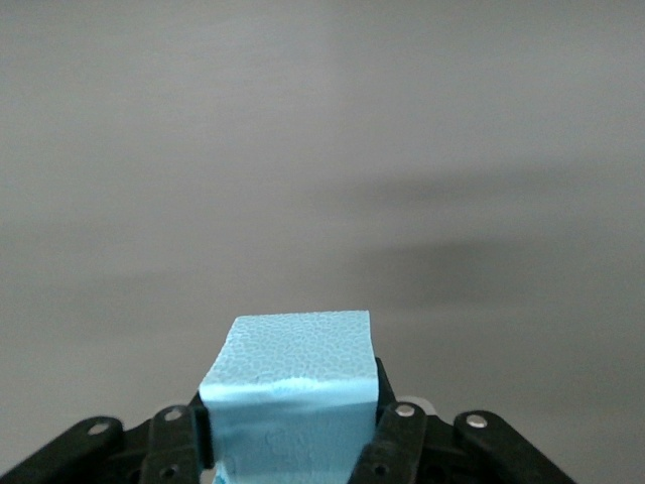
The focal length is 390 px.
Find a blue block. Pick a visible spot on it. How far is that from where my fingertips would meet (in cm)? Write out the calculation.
Where the fingertips would meet: at (301, 394), depth ≈ 16.4 cm
Blue block: at (289, 387), depth ≈ 11.9 cm
Ahead = object depth - fingertip depth = 11.9 - 16.4 = -4.5 cm
Right of the fingertips ≈ -0.1 cm
Down from the fingertips ≈ -1.9 cm
Straight-line distance = √(ahead² + right² + down²) = √((-4.5)² + (-0.1)² + (-1.9)²) = 4.9 cm
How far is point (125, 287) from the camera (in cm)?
44.4
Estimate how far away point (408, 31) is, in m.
0.355
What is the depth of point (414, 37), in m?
0.357
